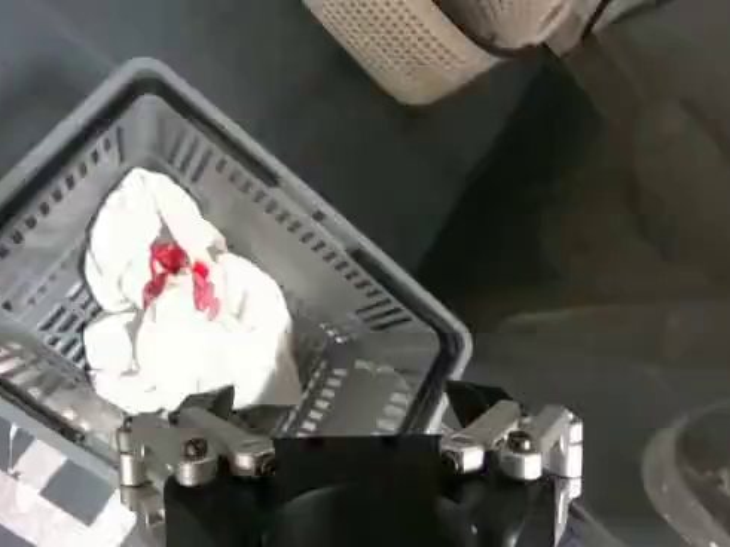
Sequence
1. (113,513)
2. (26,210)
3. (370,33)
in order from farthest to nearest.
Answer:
1. (370,33)
2. (113,513)
3. (26,210)

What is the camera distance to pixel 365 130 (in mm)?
848

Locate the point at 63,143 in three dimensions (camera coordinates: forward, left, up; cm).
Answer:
(39.2, 25.6, 11.0)

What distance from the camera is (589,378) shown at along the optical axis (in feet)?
1.650

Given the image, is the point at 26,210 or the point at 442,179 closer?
the point at 26,210

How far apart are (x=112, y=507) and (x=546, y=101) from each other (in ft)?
3.261

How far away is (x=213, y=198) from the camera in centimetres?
56.2

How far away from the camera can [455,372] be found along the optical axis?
1.759 feet

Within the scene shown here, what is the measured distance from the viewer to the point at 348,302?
23.80 inches

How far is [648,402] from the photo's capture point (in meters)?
0.470

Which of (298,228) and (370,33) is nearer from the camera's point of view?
(298,228)

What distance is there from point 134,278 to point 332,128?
1.353ft

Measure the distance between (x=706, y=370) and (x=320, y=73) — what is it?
678mm

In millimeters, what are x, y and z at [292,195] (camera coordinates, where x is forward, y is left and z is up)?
(493, 75, 79)

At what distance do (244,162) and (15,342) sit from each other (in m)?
0.319

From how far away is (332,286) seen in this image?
59.1 cm

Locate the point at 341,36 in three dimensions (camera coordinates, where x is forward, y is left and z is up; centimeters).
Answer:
(82.2, 4.2, 39.9)

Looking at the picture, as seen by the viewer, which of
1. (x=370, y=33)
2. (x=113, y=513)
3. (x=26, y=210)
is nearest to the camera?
(x=26, y=210)

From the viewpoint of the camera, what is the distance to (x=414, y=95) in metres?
0.857

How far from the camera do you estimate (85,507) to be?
1.786 ft

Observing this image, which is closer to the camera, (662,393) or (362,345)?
(662,393)

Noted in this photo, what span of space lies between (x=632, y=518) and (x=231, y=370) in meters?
0.521

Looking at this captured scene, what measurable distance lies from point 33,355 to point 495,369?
525 millimetres
